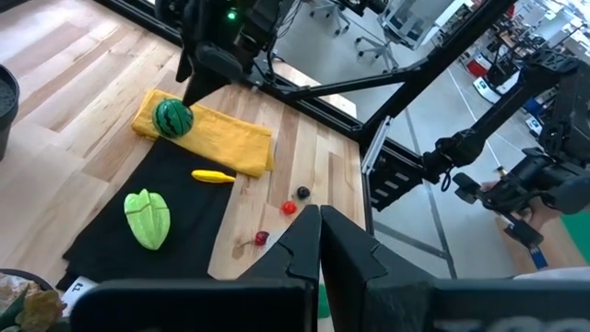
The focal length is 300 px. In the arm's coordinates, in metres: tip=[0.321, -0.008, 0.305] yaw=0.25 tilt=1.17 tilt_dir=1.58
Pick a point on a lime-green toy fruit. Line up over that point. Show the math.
Lime-green toy fruit: pixel (146, 207)
Where the gripper would land: below the image
Gap right in the image: about -0.069 m
Gap up in the image: about 0.155 m
Image right, in the arm's axes = (cos(yaw), sin(yaw)) = (cos(0.25), sin(0.25)) = (0.969, 0.247)
Image up, in the arm's axes = (-sin(yaw), cos(yaw)) = (-0.247, 0.969)
Move = gap right * image right + gap up * image up = -0.069 * (0.969, 0.247) + 0.155 * (-0.247, 0.969) = (-0.105, 0.133) m
Goal = tip + move = (0.321, -0.008) + (-0.105, 0.133) = (0.216, 0.125) m
Length of the move = sqrt((-0.105)^2 + 0.133^2) = 0.169 m
Lined up to begin with (within 0.02 m)? 0.169 >= 0.02, so no
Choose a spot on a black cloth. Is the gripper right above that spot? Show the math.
Black cloth: pixel (107, 256)
Where the gripper would land: below the image
Gap right in the image: about -0.088 m
Gap up in the image: about 0.100 m
Image right, in the arm's axes = (cos(yaw), sin(yaw)) = (cos(0.25), sin(0.25)) = (0.969, 0.247)
Image up, in the arm's axes = (-sin(yaw), cos(yaw)) = (-0.247, 0.969)
Move = gap right * image right + gap up * image up = -0.088 * (0.969, 0.247) + 0.100 * (-0.247, 0.969) = (-0.110, 0.075) m
Goal = tip + move = (0.321, -0.008) + (-0.110, 0.075) = (0.211, 0.067) m
Length of the move = sqrt((-0.110)^2 + 0.075^2) = 0.133 m
Lined up (within 0.02 m)? 0.133 >= 0.02, so no
